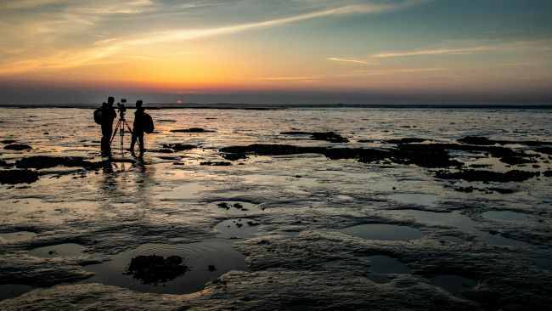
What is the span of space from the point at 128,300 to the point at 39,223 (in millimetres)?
5923

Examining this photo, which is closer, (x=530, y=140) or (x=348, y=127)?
(x=530, y=140)

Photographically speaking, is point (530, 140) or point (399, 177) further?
point (530, 140)

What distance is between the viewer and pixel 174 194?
1482 cm

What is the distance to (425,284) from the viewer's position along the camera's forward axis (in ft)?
23.9

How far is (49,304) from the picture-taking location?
6.25 m

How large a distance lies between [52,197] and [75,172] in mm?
5608

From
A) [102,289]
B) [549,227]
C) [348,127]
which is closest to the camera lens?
[102,289]

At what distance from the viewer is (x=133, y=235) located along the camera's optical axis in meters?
9.84

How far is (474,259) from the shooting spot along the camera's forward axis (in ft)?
28.1

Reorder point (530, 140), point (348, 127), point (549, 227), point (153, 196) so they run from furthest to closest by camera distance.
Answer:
point (348, 127)
point (530, 140)
point (153, 196)
point (549, 227)

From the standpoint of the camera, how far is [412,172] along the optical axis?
2080 cm

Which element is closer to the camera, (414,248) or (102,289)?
(102,289)

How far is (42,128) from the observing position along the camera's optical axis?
51312 mm

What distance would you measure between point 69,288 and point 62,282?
345 mm

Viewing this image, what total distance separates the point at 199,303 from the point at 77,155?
22.7 m

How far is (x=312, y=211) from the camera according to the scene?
1267 cm

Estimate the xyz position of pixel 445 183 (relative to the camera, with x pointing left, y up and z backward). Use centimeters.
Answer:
(-765, -129, -1773)

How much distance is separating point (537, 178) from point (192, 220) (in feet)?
56.8

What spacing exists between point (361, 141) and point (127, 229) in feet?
103

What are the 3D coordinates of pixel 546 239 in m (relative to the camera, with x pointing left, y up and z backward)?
(-6.93, -2.14, -10.06)

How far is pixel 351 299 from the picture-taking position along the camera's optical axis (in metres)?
6.59

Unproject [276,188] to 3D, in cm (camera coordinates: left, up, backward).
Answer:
(-2, -135, -1625)
